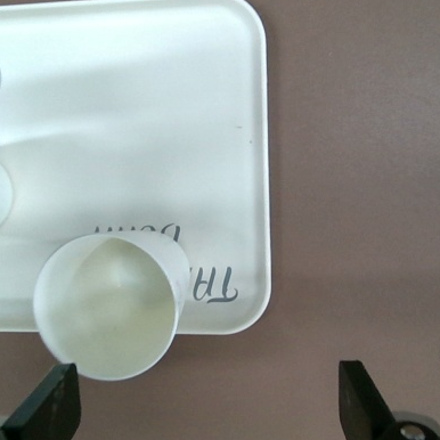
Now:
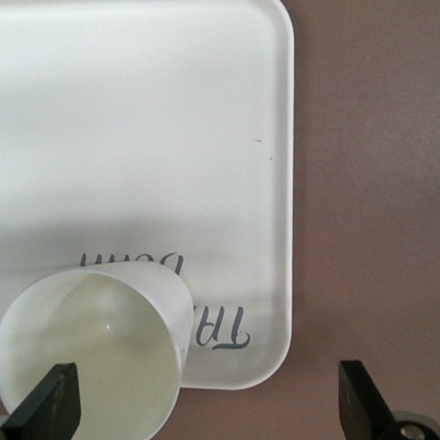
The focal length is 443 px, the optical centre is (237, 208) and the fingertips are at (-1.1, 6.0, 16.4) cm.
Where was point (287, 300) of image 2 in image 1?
[267, 261]
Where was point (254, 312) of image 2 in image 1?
[240, 272]
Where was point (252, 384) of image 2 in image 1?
[237, 330]
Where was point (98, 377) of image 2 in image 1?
[113, 325]
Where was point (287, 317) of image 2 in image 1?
[267, 275]
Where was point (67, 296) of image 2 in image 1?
[87, 257]
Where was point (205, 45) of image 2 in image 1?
[191, 47]
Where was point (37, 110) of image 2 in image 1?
[51, 107]
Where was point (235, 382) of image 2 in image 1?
[223, 328]
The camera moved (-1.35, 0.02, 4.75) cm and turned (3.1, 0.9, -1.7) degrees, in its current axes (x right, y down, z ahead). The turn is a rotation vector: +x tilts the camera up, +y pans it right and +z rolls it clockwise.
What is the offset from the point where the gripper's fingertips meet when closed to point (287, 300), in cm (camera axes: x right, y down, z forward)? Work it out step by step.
Same point in image 1: (267, 261)
Lens distortion: small
Without the rotation = (267, 261) rotated by (-3.1, -0.9, 1.7) degrees = (258, 286)
Disparity in x = 258 - 287 = -29 px
Pixels from centre = 258 - 237 = 21 px
Depth = (focal length * move right - pixels from centre * move ahead) / disparity = (443 * (-1.35) - 21 * 4.75) / (-29) = (-598.05 - 99.75) / (-29) = -697.8 / (-29) = 24.1 cm
Right of the camera = (x - centre x) * depth / focal length = (287 - 237) * 24.1 / 443 = 2.7 cm
Down from the camera = (y - centre y) * depth / focal length = (300 - 208) * 24.1 / 443 = 5.0 cm
From the fingertips = (right, down, depth) - fingertips = (2.7, 5.0, 24.1) - (-1.1, 6.0, 16.4) = (3.8, -1.0, 7.7) cm
Between the fingers? no
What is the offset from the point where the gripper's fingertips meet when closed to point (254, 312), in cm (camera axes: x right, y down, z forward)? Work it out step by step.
Same point in image 1: (240, 272)
Lens distortion: small
Without the rotation = (240, 272) rotated by (-3.1, -0.9, 1.7) degrees = (231, 297)
Disparity in x = 231 - 254 = -23 px
Pixels from centre = 231 - 237 = -6 px
Depth = (focal length * move right - pixels from centre * move ahead) / disparity = (443 * (-1.35) - (-6) * 4.75) / (-23) = (-598.05 - (-28.5)) / (-23) = -569.55 / (-23) = 24.8 cm
Right of the camera = (x - centre x) * depth / focal length = (254 - 237) * 24.8 / 443 = 1.0 cm
Down from the camera = (y - centre y) * depth / focal length = (312 - 208) * 24.8 / 443 = 5.8 cm
From the fingertips = (right, down, depth) - fingertips = (1.0, 5.8, 24.8) - (-1.1, 6.0, 16.4) = (2.1, -0.2, 8.4) cm
Between the fingers? no
